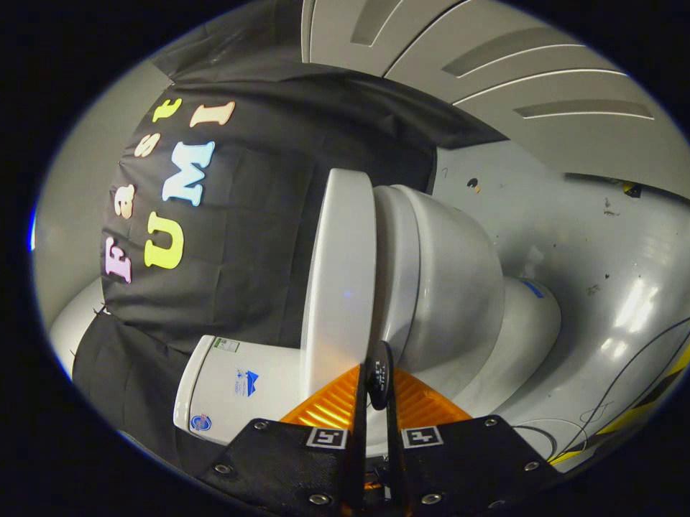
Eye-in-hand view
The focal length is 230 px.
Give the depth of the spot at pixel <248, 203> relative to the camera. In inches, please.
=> roughly 41.6 in
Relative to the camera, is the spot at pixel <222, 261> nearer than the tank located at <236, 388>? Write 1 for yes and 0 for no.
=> 0
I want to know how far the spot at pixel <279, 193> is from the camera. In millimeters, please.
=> roughly 1054 mm
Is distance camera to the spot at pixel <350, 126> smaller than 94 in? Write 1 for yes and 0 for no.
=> 1
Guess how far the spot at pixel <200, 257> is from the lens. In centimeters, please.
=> roughly 110.0 cm
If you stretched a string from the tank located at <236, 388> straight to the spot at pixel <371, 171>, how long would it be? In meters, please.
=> roughly 1.107 m
